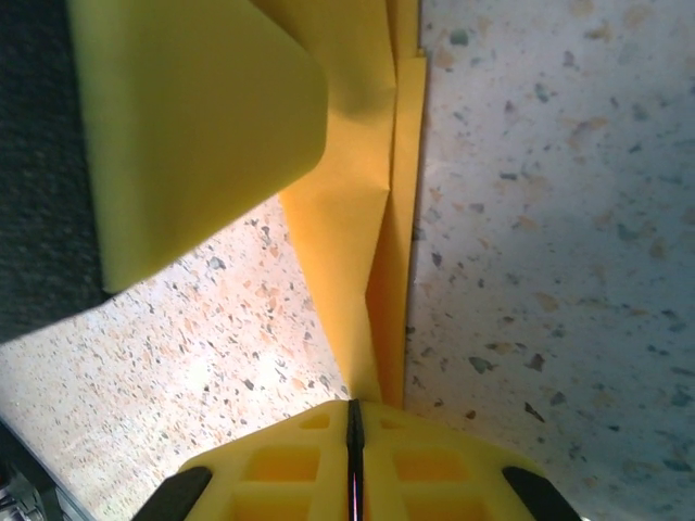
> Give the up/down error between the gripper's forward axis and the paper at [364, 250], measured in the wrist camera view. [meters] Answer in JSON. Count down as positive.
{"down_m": -0.039}
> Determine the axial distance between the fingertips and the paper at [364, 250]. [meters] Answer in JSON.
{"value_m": 0.006}
